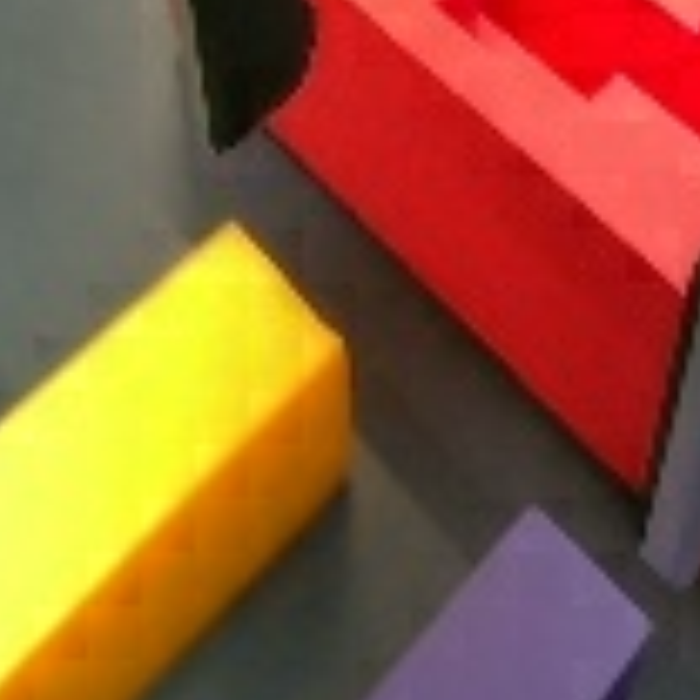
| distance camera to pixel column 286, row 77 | 17.1 cm |
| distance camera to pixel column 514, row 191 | 22.9 cm |
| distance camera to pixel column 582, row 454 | 24.9 cm |
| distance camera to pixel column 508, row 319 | 25.0 cm |
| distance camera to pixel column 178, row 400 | 21.2 cm |
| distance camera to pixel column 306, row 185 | 29.5 cm |
